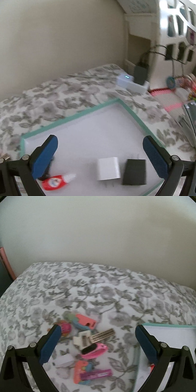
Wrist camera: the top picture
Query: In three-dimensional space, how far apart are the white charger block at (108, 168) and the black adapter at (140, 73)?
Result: 27.6 centimeters
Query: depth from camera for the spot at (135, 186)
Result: 13.3 centimeters
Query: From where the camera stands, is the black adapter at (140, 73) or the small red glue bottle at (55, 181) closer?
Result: the small red glue bottle
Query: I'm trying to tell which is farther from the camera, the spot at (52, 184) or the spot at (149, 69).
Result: the spot at (149, 69)
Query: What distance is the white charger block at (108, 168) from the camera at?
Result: 14.8 centimeters
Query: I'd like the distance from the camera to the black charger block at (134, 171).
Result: 13.7 centimeters
